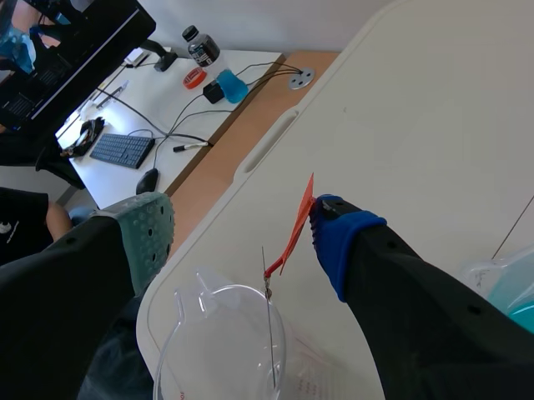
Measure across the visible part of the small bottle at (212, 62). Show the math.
Actual size ≈ 22.1 cm
Endpoints: (187, 28), (240, 99)
Size in pixels = sqrt((240 - 187)^2 + (99 - 28)^2) = 89 px
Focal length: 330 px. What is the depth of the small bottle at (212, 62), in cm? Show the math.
Depth = focal length * actual size / size in pixels = 330 * 22.1 / 89 = 81.9 cm
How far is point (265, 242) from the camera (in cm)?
33.5
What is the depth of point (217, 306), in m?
0.325
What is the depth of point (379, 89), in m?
0.366
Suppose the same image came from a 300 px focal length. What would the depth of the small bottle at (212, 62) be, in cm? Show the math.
Depth = focal length * actual size / size in pixels = 300 * 22.1 / 89 = 74.5 cm
